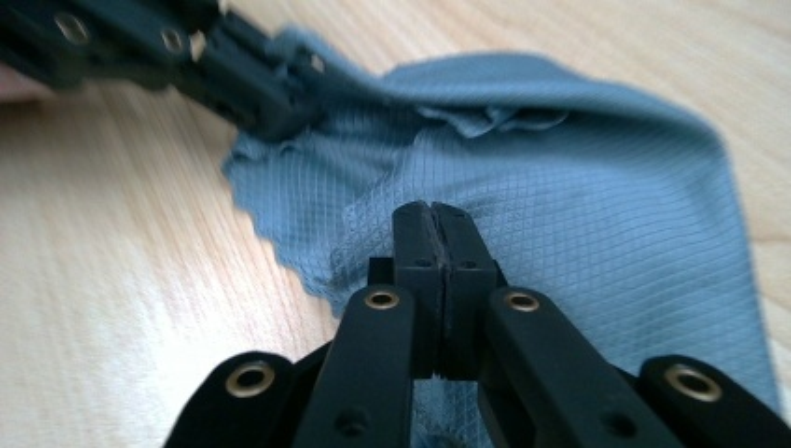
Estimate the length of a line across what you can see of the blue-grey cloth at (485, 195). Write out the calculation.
Real size ≈ 15.6 cm
Edges: (239, 142), (746, 252)
Apparent size = √((746 - 239)² + (252 - 142)²) = 519 px
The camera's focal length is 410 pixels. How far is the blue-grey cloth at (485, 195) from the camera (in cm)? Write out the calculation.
Depth = focal length · real size / apparent size = 410 · 15.6 / 519 = 12.3 cm
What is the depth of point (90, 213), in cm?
14.0
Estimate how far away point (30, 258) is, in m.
0.13
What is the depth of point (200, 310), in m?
0.12
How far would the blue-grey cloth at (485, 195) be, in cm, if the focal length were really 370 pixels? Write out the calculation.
Depth = focal length · real size / apparent size = 370 · 15.6 / 519 = 11.1 cm
